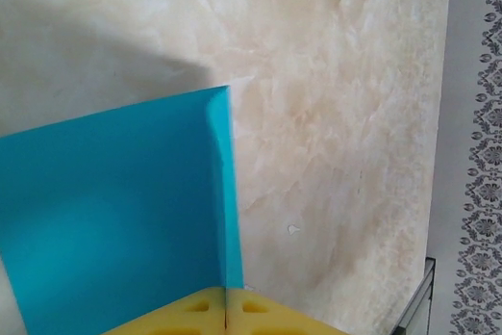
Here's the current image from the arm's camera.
the paper sheet at (112, 224) offset from gripper (L/R): 3.7 cm to the left.
forward gap from the fingertips along the gripper's axis to the paper sheet at (112, 224): 3.4 cm.
